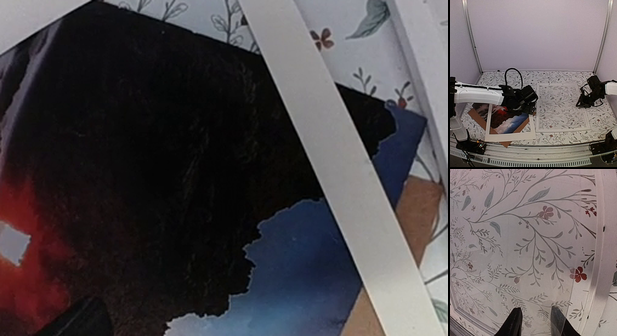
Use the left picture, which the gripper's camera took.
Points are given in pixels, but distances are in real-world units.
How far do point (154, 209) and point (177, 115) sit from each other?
46 millimetres

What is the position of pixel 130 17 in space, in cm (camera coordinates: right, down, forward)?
(-5.2, -7.9, 20.9)

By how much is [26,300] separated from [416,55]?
241 mm

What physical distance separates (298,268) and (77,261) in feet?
0.372

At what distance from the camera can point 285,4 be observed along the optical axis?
190 mm

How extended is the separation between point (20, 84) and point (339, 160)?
7.28 inches

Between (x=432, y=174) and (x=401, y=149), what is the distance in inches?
0.76

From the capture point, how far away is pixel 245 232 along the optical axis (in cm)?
18.8

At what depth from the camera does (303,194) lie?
0.600 feet

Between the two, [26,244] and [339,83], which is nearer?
[339,83]

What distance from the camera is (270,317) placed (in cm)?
18.3

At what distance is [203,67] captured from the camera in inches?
7.78

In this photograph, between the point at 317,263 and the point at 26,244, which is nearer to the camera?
the point at 317,263

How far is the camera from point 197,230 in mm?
193

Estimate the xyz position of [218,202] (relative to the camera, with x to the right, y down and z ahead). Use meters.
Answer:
(-0.003, 0.016, 0.192)

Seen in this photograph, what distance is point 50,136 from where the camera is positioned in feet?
0.708

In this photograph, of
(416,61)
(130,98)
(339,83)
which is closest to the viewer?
(416,61)

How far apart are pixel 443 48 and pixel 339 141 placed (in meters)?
0.064

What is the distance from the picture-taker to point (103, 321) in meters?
0.103

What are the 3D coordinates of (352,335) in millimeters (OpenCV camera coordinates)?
(57, 79, 174)

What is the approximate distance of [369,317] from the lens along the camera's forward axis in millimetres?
173

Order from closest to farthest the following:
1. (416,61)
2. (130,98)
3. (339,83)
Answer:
(416,61), (339,83), (130,98)
